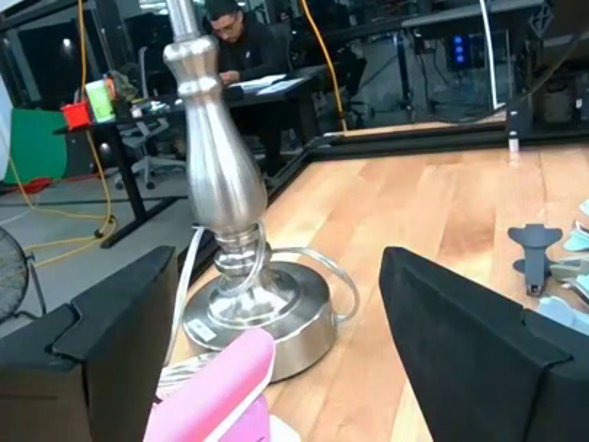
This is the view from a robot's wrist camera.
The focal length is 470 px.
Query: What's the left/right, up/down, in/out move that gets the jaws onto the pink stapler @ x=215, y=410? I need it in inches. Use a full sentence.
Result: Measured from the fingertips in the gripper frame, the pink stapler @ x=215, y=410 lies 0.8 in to the left, 5.4 in down and 3.6 in forward.
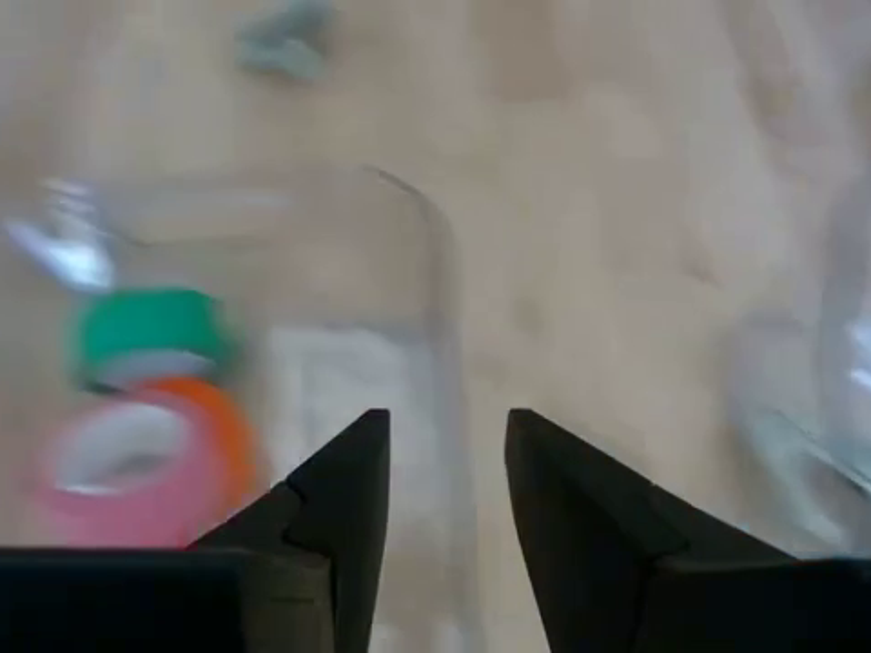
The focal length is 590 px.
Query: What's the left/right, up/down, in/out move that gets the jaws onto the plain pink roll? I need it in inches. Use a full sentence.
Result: Measured from the fingertips in the gripper frame, the plain pink roll lies 4.1 in to the left, 2.3 in down and 3.7 in forward.
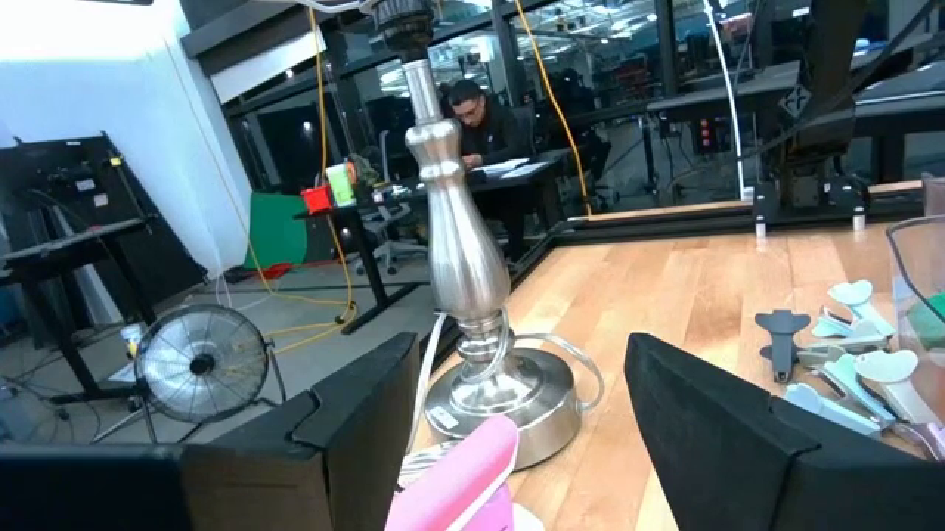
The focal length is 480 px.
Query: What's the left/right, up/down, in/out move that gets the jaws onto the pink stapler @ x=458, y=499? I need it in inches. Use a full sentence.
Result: Measured from the fingertips in the gripper frame, the pink stapler @ x=458, y=499 lies 0.8 in to the left, 5.4 in down and 3.6 in forward.
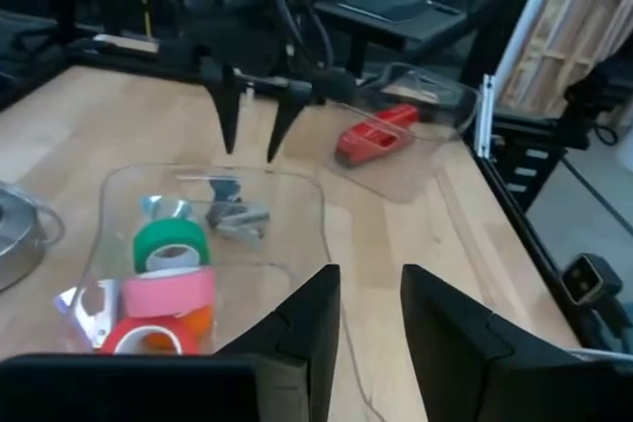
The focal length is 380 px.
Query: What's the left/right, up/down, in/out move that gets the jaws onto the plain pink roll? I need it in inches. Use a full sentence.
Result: Measured from the fingertips in the gripper frame, the plain pink roll lies 4.7 in to the left, 3.2 in down and 5.0 in forward.
